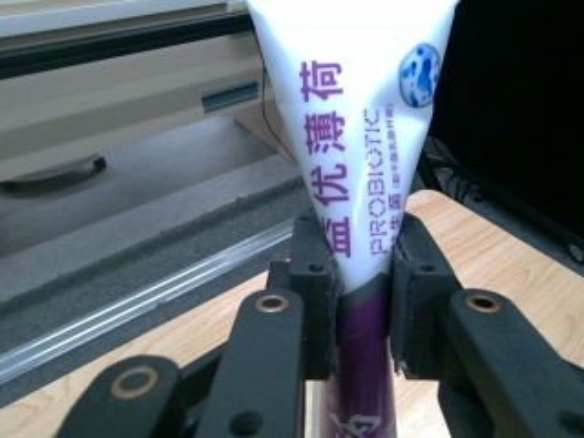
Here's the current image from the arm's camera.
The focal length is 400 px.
(1) depth of the spot at (26, 349)
A rough figure will do.
Solution: 107 cm
(2) Which is farther out, the spot at (482, 61) or the spot at (491, 314)?
Solution: the spot at (482, 61)
(3) Which is closer to where the photo was taken from, the spot at (517, 245) or the spot at (146, 239)?
Solution: the spot at (517, 245)
(4) From the camera's point of view, is the spot at (283, 316) more than 3 cm away? Return a boolean.
Solution: true
(5) Estimate the distance that separates the spot at (283, 316) and the spot at (517, 245). A rough figure will do.
Solution: 49 cm
